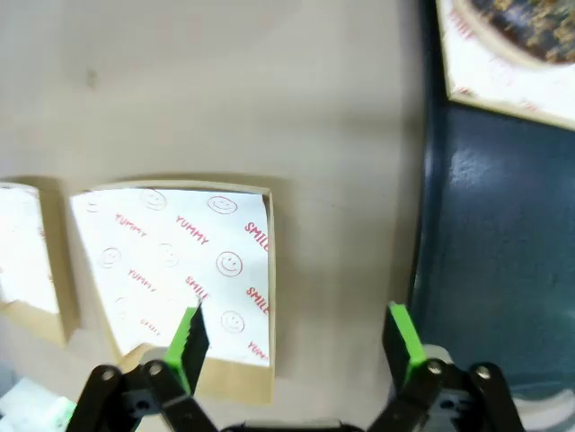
[request] In this picture, how far from the camera is the empty box at (172, 253)?
[reply] Approx. 0.214 metres
[request] What is the distance between the camera and the point at (463, 163)?
[reply] Approx. 0.162 metres
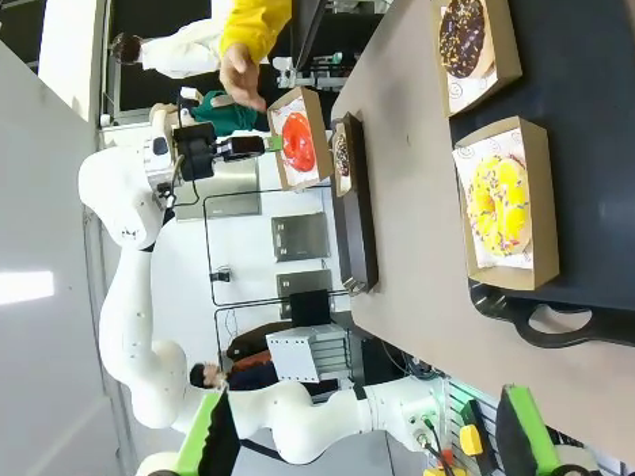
[request] In this picture, how far from the camera is the point at (124, 181)?
[reply] Approx. 0.739 metres
[request] What is the distance between the camera and the yellow donut at (499, 205)?
[reply] Approx. 0.419 metres
